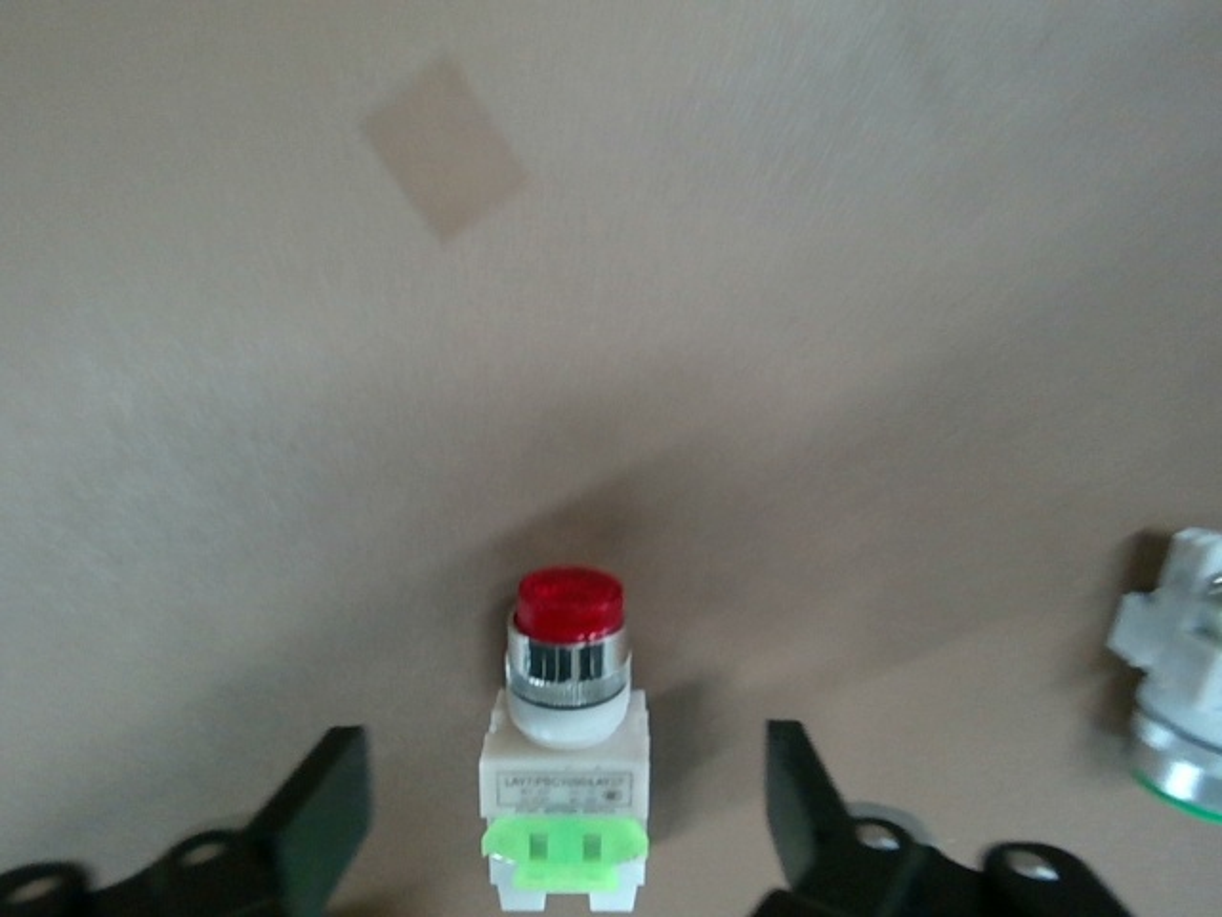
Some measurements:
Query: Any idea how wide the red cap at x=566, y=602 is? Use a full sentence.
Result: The estimated width of the red cap at x=566, y=602 is 2.2 cm.
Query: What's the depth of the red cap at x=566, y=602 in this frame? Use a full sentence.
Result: Along the camera's viewing axis, the red cap at x=566, y=602 is 15.5 cm out.
